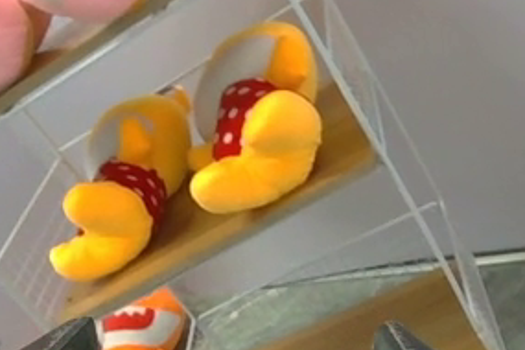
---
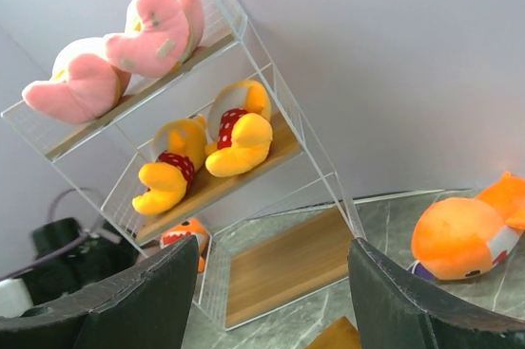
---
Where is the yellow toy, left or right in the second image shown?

Left.

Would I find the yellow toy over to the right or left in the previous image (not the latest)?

Left.

